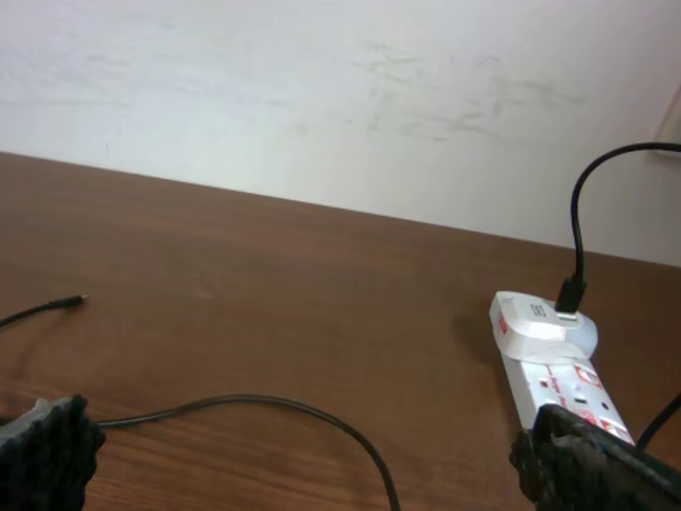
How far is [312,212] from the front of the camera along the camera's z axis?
611 mm

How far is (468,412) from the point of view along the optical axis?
0.342 m

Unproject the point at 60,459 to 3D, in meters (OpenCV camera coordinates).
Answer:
(-0.050, 0.037, 0.079)

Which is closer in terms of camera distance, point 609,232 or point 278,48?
point 278,48

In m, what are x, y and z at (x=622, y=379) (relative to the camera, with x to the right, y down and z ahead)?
(0.241, 0.107, 0.407)

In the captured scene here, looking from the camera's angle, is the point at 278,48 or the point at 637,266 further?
the point at 637,266

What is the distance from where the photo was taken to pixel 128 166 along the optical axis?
0.627 meters

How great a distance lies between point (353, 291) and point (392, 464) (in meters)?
0.195

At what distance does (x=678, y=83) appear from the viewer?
53.8 cm

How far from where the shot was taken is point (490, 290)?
0.504 meters

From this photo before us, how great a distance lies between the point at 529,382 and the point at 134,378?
28.4 centimetres

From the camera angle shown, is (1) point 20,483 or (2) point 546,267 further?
(2) point 546,267

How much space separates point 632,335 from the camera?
0.470m

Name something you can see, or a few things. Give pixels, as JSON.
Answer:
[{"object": "cable", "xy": [240, 399]}]

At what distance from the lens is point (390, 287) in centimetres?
47.6

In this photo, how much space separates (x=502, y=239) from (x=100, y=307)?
49.8 cm

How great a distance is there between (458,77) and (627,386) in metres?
0.368

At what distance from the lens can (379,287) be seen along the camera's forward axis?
0.473 metres
